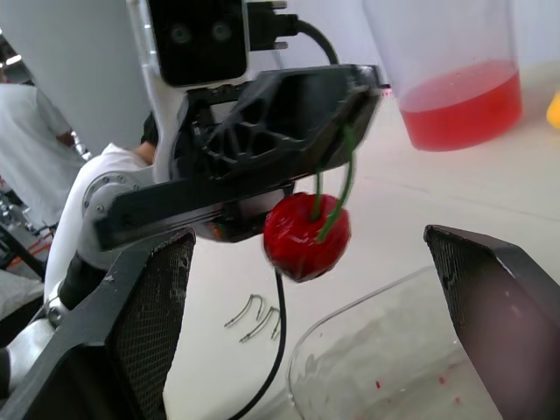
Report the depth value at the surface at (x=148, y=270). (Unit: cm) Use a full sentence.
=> The distance from the camera to the surface at (x=148, y=270) is 7.0 centimetres.
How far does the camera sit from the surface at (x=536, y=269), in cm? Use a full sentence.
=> From the lens, the surface at (x=536, y=269) is about 6.6 centimetres away.
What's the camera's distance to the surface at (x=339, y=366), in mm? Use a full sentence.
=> The surface at (x=339, y=366) appears at a camera distance of 286 millimetres.
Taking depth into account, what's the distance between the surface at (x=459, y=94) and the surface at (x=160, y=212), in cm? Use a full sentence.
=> A string stretched from the surface at (x=459, y=94) to the surface at (x=160, y=212) would measure 45.4 centimetres.
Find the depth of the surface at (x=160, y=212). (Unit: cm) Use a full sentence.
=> Looking through the camera, the surface at (x=160, y=212) is about 11.8 centimetres away.
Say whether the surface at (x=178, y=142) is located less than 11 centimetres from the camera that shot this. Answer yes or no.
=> no
